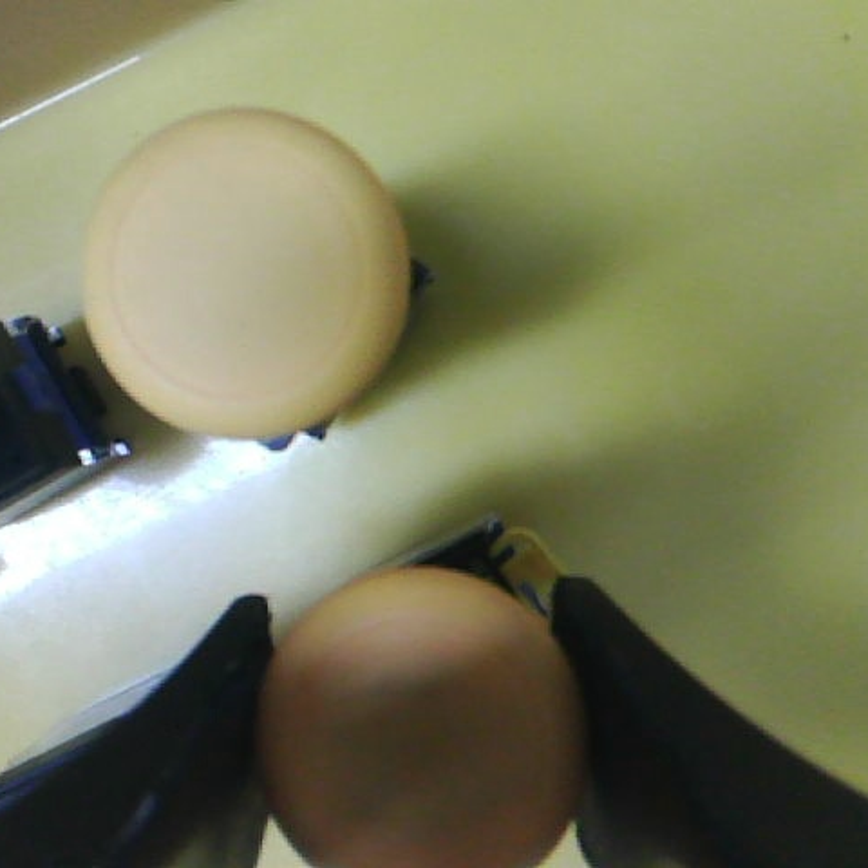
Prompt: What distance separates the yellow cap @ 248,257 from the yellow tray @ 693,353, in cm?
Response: Approximately 10.5 centimeters.

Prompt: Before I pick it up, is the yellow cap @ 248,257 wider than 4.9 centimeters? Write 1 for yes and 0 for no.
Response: 0

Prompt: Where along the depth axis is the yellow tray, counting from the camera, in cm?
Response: Approximately 17.6 centimeters.

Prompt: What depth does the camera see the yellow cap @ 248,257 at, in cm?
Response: Approximately 10.2 centimeters.

